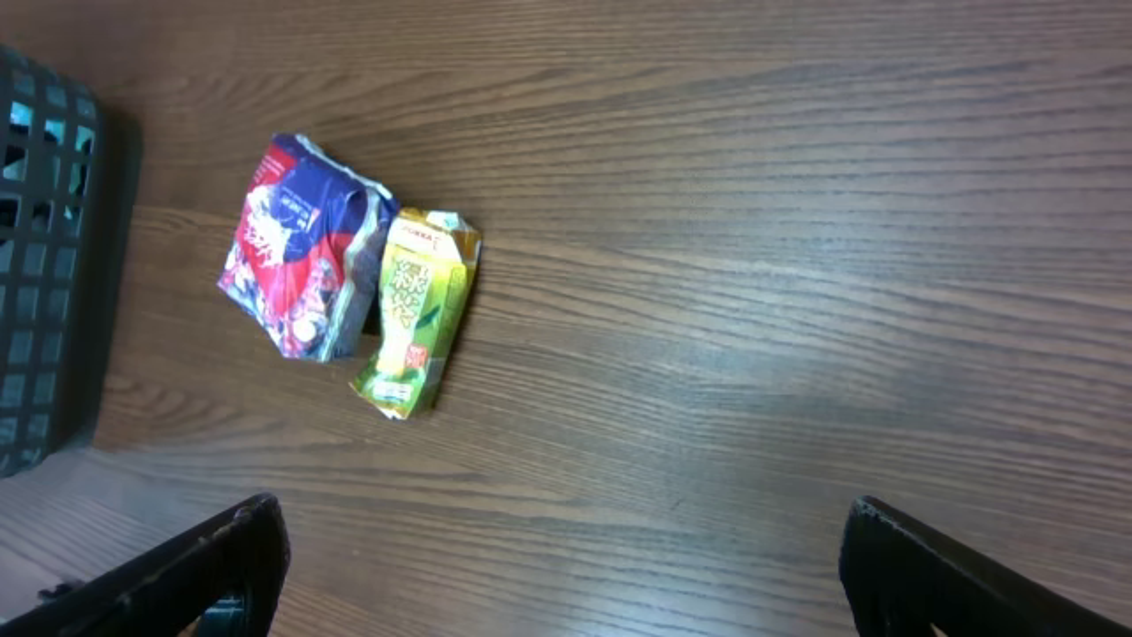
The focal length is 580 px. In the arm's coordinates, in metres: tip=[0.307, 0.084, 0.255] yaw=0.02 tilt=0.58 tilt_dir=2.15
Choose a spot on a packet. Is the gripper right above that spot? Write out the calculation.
Packet: pixel (430, 259)
Going straight down, the gripper lands at: (708, 397)
Gap right in the image ≈ -0.174 m
Gap up in the image ≈ 0.087 m
Image right, in the arm's axes = (cos(yaw), sin(yaw)) = (cos(0.02), sin(0.02)) = (1.000, 0.020)
Image up, in the arm's axes = (-sin(yaw), cos(yaw)) = (-0.020, 1.000)
Move = gap right × image right + gap up × image up = -0.174 × (1.000, 0.020) + 0.087 × (-0.020, 1.000) = (-0.176, 0.084) m
New position = tip + move = (0.307, 0.084) + (-0.176, 0.084) = (0.131, 0.168) m
Length of the move = √((-0.176)² + 0.084²) = 0.195 m
Lined up (within 0.02 m)? 0.195 ≥ 0.02, so no
